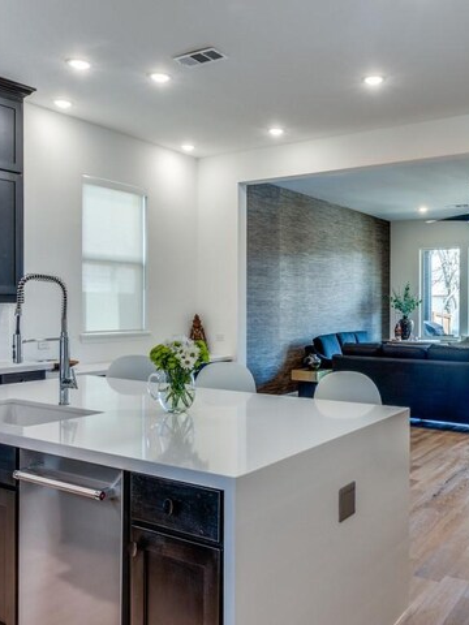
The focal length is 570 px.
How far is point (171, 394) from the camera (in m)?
2.293
